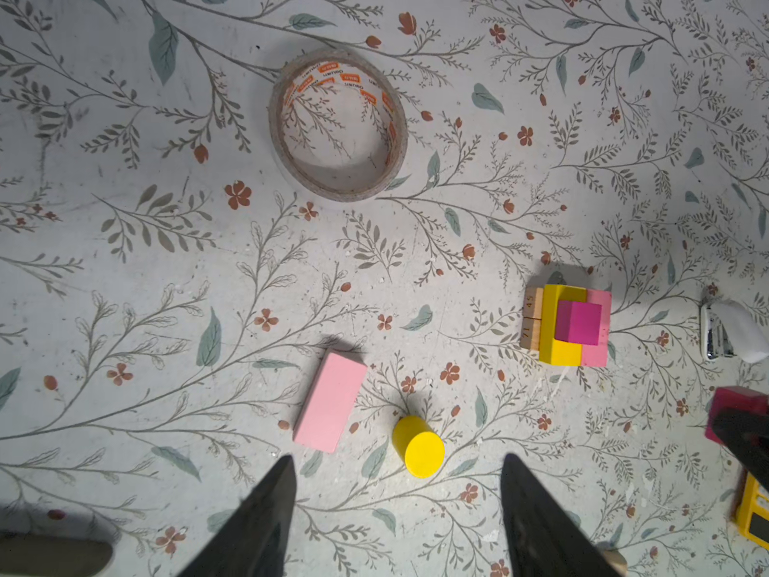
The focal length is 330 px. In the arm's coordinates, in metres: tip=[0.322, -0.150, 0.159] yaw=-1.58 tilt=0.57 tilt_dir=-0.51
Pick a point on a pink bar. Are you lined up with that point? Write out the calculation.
Pink bar: at (341, 373)
Where the gripper would land: (335, 374)
Error right in the picture ≈ 0.003 m
Error up in the picture ≈ 0.000 m
Picture right, in the arm's axes = (cos(yaw), sin(yaw)) = (cos(-1.58), sin(-1.58)) = (-0.009, -1.000)
Picture up, in the arm's axes = (-sin(yaw), cos(yaw)) = (1.000, -0.009)
Move = error right × picture right + error up × picture up = 0.003 × (-0.009, -1.000) + 0.000 × (1.000, -0.009) = (0.000, -0.003) m
New position = tip + move = (0.322, -0.150) + (0.000, -0.003) = (0.322, -0.153) m
Length of the move = √(0.000² + (-0.003)²) = 0.003 m
Lined up (within 0.02 m)? 0.003 < 0.02, so yes
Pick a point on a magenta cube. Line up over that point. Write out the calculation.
Magenta cube: at (577, 325)
Where the gripper would land: (335, 374)
Error right in the picture ≈ 0.177 m
Error up in the picture ≈ 0.029 m
Picture right, in the arm's axes = (cos(yaw), sin(yaw)) = (cos(-1.58), sin(-1.58)) = (-0.009, -1.000)
Picture up, in the arm's axes = (-sin(yaw), cos(yaw)) = (1.000, -0.009)
Move = error right × picture right + error up × picture up = 0.177 × (-0.009, -1.000) + 0.029 × (1.000, -0.009) = (0.027, -0.177) m
New position = tip + move = (0.322, -0.150) + (0.027, -0.177) = (0.349, -0.327) m
Length of the move = √(0.027² + (-0.177)²) = 0.179 m
Lined up before the move (within 0.02 m)? 0.179 ≥ 0.02, so no
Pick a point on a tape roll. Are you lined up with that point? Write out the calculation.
Tape roll: at (337, 121)
Where the gripper would land: (335, 374)
Error right in the picture ≈ 0.001 m
Error up in the picture ≈ 0.167 m
Picture right, in the arm's axes = (cos(yaw), sin(yaw)) = (cos(-1.58), sin(-1.58)) = (-0.009, -1.000)
Picture up, in the arm's axes = (-sin(yaw), cos(yaw)) = (1.000, -0.009)
Move = error right × picture right + error up × picture up = 0.001 × (-0.009, -1.000) + 0.167 × (1.000, -0.009) = (0.167, -0.003) m
New position = tip + move = (0.322, -0.150) + (0.167, -0.003) = (0.489, -0.153) m
Length of the move = √(0.167² + (-0.003)²) = 0.167 m
Lined up (within 0.02 m)? 0.167 ≥ 0.02, so no
